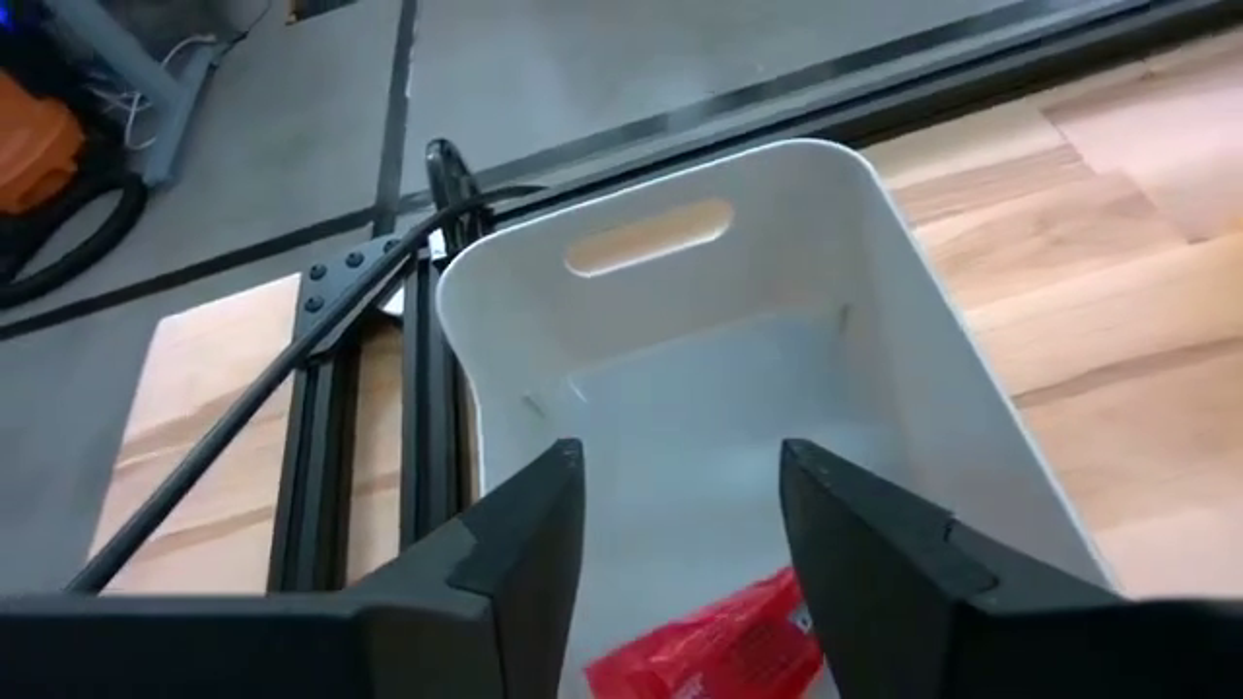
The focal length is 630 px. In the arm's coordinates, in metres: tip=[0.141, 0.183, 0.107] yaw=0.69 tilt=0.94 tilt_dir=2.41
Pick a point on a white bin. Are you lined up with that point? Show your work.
White bin: at (779, 332)
Going straight down, the gripper lands at: (734, 598)
Gap right in the image ≈ 0.028 m
Gap up in the image ≈ 0.099 m
Image right, in the arm's axes = (cos(yaw), sin(yaw)) = (cos(0.69), sin(0.69)) = (0.771, 0.637)
Image up, in the arm's axes = (-sin(yaw), cos(yaw)) = (-0.637, 0.771)
Move = gap right × image right + gap up × image up = 0.028 × (0.771, 0.637) + 0.099 × (-0.637, 0.771) = (-0.041, 0.094) m
Target = tip + move = (0.141, 0.183) + (-0.041, 0.094) = (0.100, 0.277) m
Length of the move = √((-0.041)² + 0.094²) = 0.103 m
Lined up (within 0.02 m)? 0.103 ≥ 0.02, so no
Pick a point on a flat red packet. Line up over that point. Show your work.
Flat red packet: at (719, 641)
Going straight down, the gripper lands at: (734, 598)
Gap right in the image ≈ -0.005 m
Gap up in the image ≈ -0.013 m
Image right, in the arm's axes = (cos(yaw), sin(yaw)) = (cos(0.69), sin(0.69)) = (0.771, 0.637)
Image up, in the arm's axes = (-sin(yaw), cos(yaw)) = (-0.637, 0.771)
Move = gap right × image right + gap up × image up = -0.005 × (0.771, 0.637) + (-0.013) × (-0.637, 0.771) = (0.004, -0.013) m
Target = tip + move = (0.141, 0.183) + (0.004, -0.013) = (0.145, 0.170) m
Length of the move = √(0.004² + (-0.013)²) = 0.014 m
Lined up before the move (within 0.02 m)? 0.014 < 0.02, so yes
